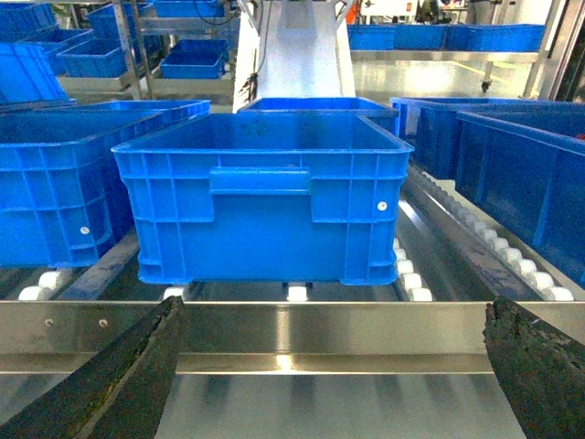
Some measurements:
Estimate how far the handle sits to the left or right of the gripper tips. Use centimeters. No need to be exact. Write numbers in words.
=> Left by eight centimetres
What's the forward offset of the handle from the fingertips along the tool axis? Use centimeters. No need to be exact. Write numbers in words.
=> Twenty-seven centimetres
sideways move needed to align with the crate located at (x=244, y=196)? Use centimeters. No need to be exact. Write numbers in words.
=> Left by seven centimetres
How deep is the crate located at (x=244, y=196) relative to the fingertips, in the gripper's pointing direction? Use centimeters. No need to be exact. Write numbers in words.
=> Twenty-eight centimetres
